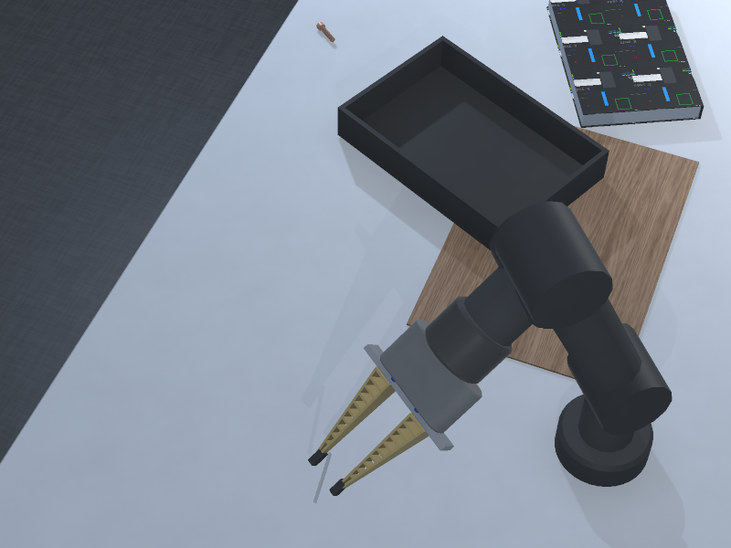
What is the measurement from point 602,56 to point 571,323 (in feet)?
2.162

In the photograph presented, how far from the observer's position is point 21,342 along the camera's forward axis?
2.458m

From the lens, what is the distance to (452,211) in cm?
167.9

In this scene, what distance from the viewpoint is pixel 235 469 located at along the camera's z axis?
1.495m

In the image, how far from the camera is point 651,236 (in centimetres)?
168.4

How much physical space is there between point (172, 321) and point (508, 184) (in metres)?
0.401

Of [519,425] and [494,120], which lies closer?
[519,425]

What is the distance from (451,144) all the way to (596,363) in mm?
484

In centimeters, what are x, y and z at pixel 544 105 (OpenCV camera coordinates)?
(20.6, -19.4, 180.8)

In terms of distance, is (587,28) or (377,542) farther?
(587,28)

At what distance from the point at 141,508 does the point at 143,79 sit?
4.879 feet

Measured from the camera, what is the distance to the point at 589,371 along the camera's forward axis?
1357mm

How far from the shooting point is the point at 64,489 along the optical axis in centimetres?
147.8

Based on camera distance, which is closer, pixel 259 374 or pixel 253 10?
pixel 259 374

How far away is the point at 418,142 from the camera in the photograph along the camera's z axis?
1759mm

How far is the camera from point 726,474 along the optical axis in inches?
59.16

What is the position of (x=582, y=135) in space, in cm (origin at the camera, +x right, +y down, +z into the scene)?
(23.7, -15.1, 171.5)
